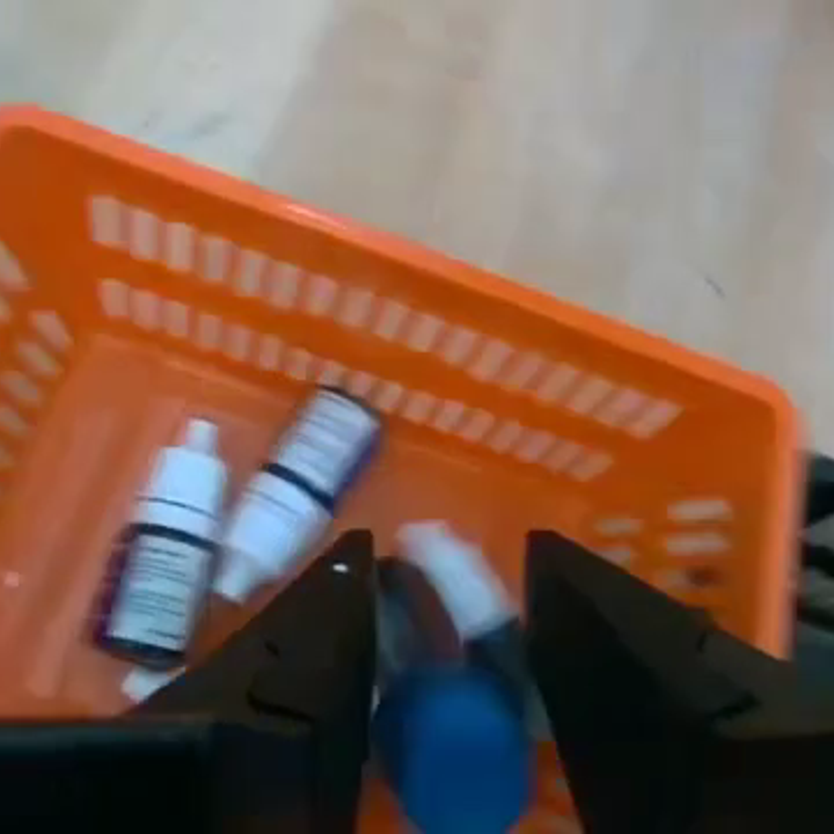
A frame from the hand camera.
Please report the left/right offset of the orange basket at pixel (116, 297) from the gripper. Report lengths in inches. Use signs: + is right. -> -2.6
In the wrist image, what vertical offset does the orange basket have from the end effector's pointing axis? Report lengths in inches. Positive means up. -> +1.0
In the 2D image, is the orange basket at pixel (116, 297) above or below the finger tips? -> above
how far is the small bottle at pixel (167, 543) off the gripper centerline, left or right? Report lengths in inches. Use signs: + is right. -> -2.0
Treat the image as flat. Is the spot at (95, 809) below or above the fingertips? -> below
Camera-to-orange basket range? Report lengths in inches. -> 6.3
